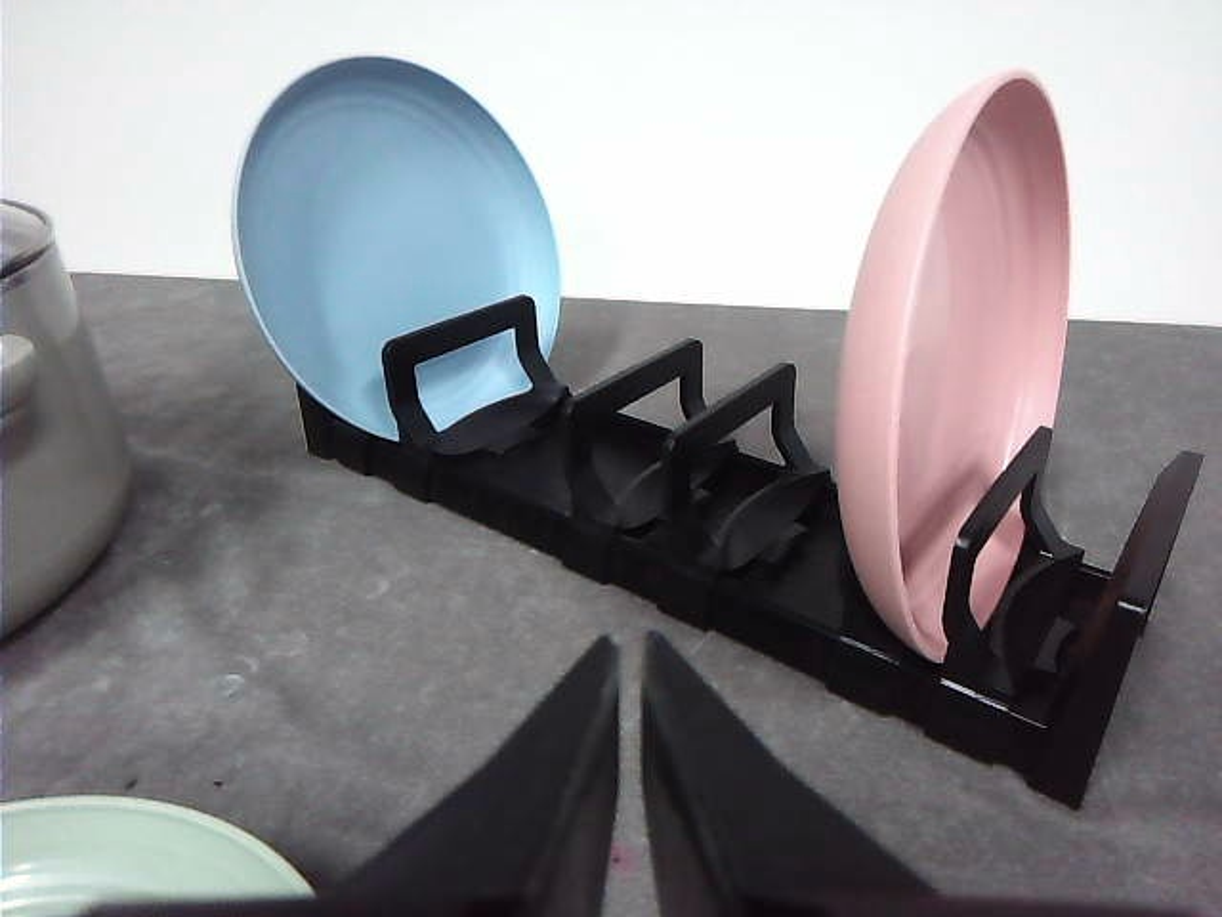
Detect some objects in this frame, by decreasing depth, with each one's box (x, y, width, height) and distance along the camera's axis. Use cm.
- blue plate: [233, 57, 326, 382]; 46.0 cm
- black dish rack: [298, 296, 905, 510]; 40.9 cm
- pink plate: [836, 73, 233, 588]; 35.4 cm
- gray metal pot: [0, 201, 132, 435]; 32.2 cm
- pale green plate: [0, 797, 311, 120]; 23.6 cm

